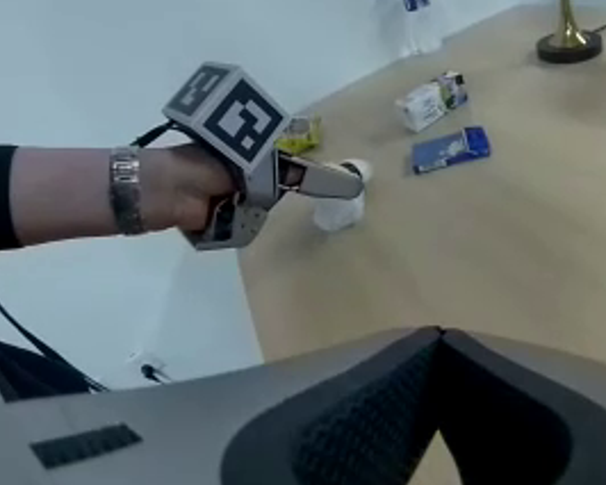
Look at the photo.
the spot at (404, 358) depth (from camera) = 0.095 meters
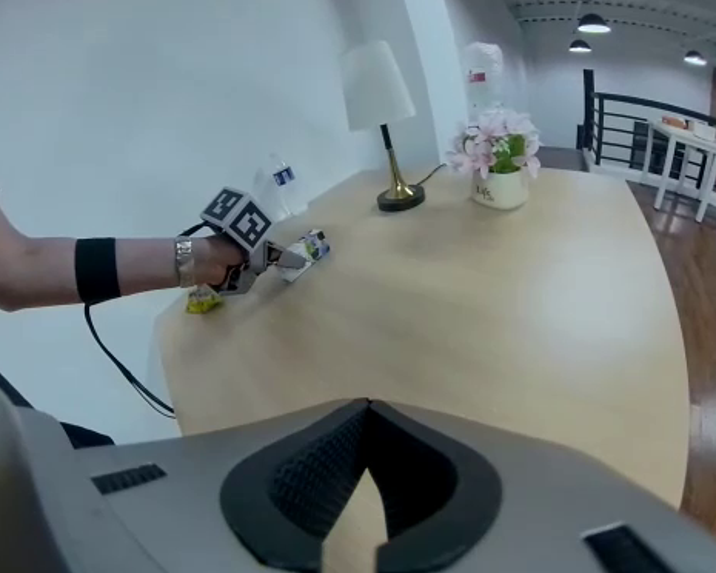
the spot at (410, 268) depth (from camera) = 0.381 meters
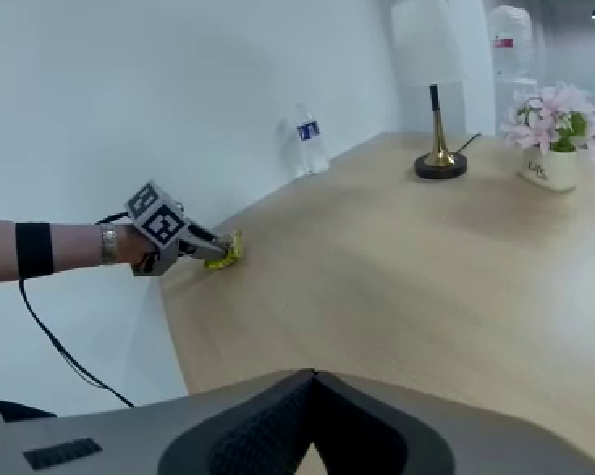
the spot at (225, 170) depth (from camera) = 0.686 meters
